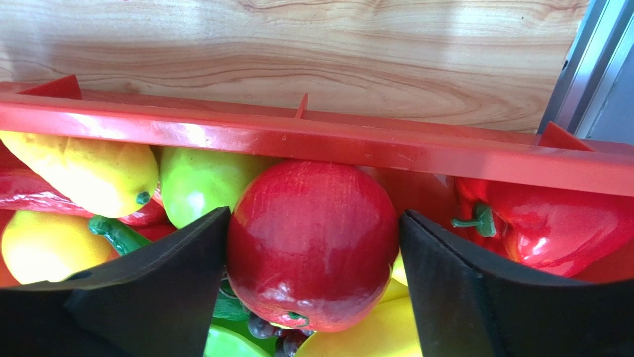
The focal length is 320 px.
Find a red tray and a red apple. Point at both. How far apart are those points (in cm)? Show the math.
Red tray: pixel (372, 145), depth ≈ 13.0 cm
Red apple: pixel (313, 238), depth ≈ 11.9 cm
Difference across the image ≈ 4.3 cm
Depth difference = 13.0 - 11.9 = 1.1 cm
Straight-line distance = sqrt(difference across the image^2 + depth difference^2) = sqrt(4.3^2 + 1.1^2) = 4.4 cm
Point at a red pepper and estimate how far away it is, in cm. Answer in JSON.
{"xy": [551, 223], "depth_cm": 15.3}
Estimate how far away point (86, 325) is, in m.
0.058
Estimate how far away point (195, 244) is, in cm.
10.9
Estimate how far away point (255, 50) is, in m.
0.190
